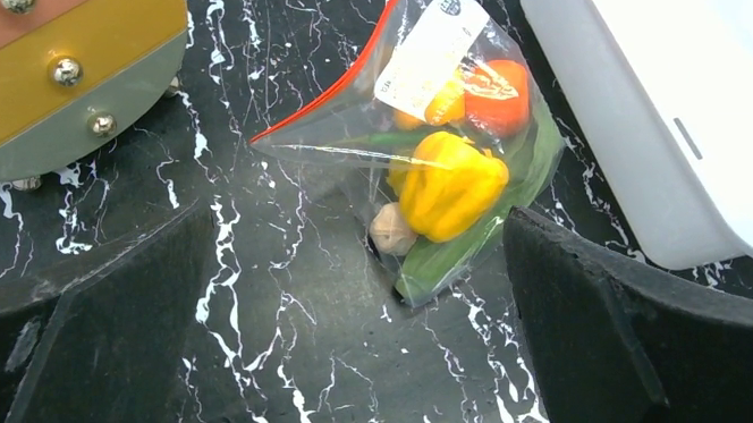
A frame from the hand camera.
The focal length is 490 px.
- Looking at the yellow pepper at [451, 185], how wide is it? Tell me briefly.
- Looks like 8.3 centimetres.
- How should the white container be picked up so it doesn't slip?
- Hold it firmly by its sides and keep it level while lifting.
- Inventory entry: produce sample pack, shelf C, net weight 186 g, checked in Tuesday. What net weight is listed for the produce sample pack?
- 186 g
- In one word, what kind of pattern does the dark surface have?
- Marbled
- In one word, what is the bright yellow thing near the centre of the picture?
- Pepper
